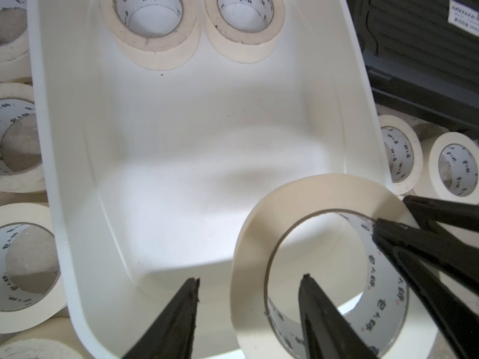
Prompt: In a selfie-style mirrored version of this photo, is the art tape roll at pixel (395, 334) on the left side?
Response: yes

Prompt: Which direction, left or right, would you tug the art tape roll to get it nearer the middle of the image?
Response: left

